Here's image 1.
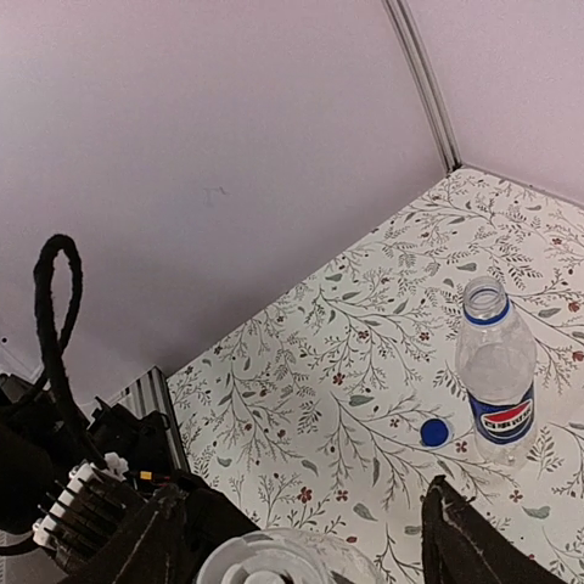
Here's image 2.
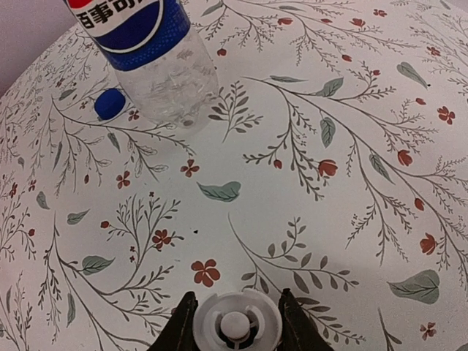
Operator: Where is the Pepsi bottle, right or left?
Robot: left
